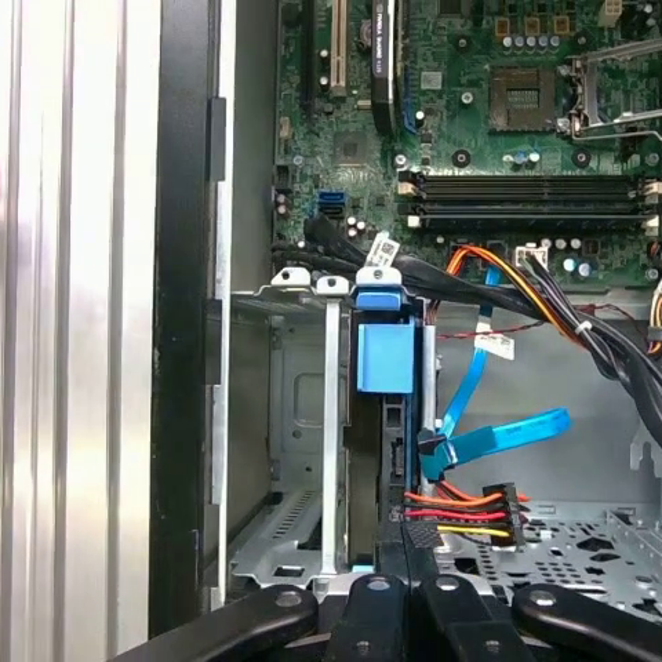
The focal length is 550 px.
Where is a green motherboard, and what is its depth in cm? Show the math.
Pixel: (479, 68)
Edge pixels: (277, 137), (660, 147)
Size in the image = √((660 − 277)² + (147 − 137)²) = 383 px
Actual size ≈ 24.1 cm
Depth = focal length × actual size / size in the image = 550 × 24.1 / 383 = 34.6 cm
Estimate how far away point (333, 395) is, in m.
0.214
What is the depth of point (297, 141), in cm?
35.5
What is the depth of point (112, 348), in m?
0.384
